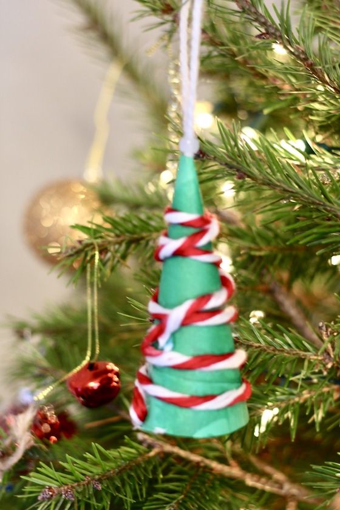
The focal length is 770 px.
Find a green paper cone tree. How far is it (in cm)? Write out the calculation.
Pixel: (192, 337)
Opposite edges: (183, 155), (197, 437)
Span in pixels = sqrt((197 - 183)^2 + (437 - 155)^2) = 282 px
Physical span: about 8.9 cm
Distance from the camera = focal length * physical span / span in pixels = 770 * 8.9 / 282 = 24.3 cm
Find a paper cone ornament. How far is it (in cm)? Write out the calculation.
Pixel: (191, 330)
Opposite edges: (189, 158), (191, 435)
Span in pixels = sqrt((191 - 189)^2 + (435 - 158)^2) = 277 px
Physical span: about 8.7 cm
Distance from the camera = focal length * physical span / span in pixels = 770 * 8.7 / 277 = 24.2 cm
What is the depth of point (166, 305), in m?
0.25
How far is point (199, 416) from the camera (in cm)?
24.1
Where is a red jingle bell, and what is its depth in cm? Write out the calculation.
Pixel: (95, 384)
Opposite edges: (71, 393), (118, 374)
Span in pixels = sqrt((118 - 71)^2 + (393 - 374)^2) = 51 px
Physical span: about 1.8 cm
Distance from the camera = focal length * physical span / span in pixels = 770 * 1.8 / 51 = 27.2 cm
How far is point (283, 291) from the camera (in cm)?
35.8
